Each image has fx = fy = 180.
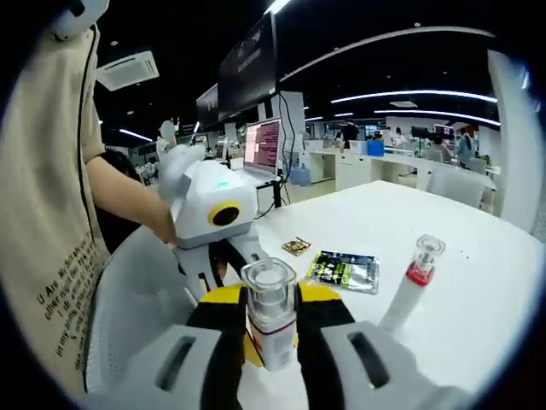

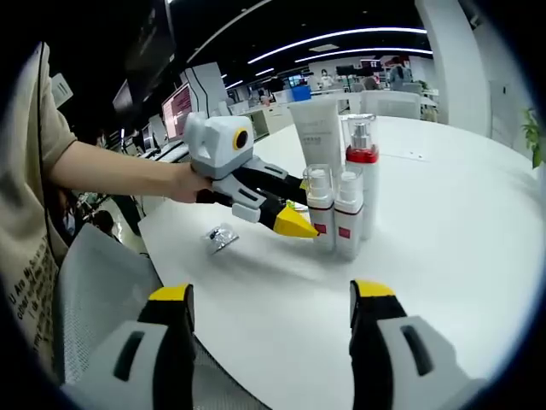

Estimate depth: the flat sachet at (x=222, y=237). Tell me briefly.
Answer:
32.7 centimeters.
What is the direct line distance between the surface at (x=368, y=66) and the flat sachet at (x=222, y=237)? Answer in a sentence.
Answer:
It comes to 516.6 centimeters.
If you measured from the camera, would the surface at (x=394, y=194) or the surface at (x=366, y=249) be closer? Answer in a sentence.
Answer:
The nearer one is the surface at (x=366, y=249).
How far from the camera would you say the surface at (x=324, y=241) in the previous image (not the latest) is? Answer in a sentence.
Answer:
Its depth is about 48.2 centimeters.
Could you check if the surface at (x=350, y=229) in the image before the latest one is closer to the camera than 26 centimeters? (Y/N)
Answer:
N
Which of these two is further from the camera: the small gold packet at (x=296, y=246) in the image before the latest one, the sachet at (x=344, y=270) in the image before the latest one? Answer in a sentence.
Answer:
The small gold packet sits farther back.
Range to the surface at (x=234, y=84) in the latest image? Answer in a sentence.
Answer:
That's 462.4 centimeters.
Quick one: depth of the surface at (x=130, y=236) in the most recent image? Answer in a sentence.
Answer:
It's roughly 194.7 centimeters from the lens.
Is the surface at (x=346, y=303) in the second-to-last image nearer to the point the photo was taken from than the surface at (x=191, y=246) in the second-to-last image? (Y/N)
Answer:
N
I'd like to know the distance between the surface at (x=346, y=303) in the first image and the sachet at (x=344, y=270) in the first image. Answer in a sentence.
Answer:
They're about 9.1 centimeters apart.
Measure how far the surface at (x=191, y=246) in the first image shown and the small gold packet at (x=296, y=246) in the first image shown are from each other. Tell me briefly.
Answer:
About 36.4 centimeters.
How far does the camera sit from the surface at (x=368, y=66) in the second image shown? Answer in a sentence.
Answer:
That's 303.6 centimeters.
